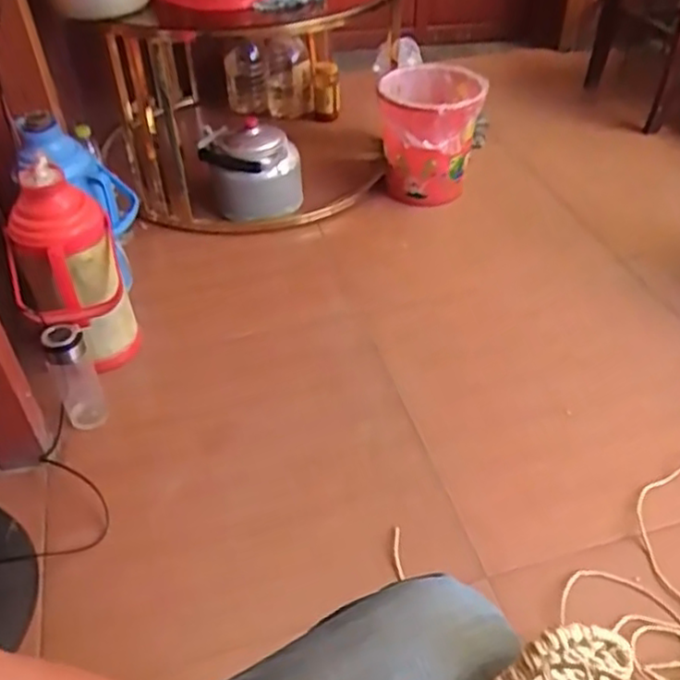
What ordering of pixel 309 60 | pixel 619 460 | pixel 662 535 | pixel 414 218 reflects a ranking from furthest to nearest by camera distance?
pixel 309 60 > pixel 414 218 > pixel 619 460 > pixel 662 535

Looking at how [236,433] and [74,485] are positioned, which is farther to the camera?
[236,433]

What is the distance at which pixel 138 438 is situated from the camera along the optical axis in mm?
1112

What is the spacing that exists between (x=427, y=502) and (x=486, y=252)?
577 mm

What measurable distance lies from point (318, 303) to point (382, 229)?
0.885 ft

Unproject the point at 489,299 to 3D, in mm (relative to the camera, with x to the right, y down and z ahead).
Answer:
(290, -78, 1326)

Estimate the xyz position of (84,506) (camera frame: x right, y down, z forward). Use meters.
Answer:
(-0.382, 0.249, 1.020)

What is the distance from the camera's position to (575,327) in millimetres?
1316

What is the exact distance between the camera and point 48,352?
1027mm

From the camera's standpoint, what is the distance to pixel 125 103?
1.595 meters

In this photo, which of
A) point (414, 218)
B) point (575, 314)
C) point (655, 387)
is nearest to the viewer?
point (655, 387)

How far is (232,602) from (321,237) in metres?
0.833

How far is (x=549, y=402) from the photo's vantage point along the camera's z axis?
117.1 centimetres

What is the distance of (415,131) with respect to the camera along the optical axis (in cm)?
150.0

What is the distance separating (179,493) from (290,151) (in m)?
0.802

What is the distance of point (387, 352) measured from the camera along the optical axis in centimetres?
125.1

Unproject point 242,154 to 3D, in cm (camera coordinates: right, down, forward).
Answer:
(-20.7, -39.3, 144.6)

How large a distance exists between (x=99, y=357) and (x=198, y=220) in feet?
1.508

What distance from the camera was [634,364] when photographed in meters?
1.252

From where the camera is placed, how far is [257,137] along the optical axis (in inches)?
57.40

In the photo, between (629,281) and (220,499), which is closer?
(220,499)

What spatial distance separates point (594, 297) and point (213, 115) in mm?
1138

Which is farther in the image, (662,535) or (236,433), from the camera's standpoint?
(236,433)
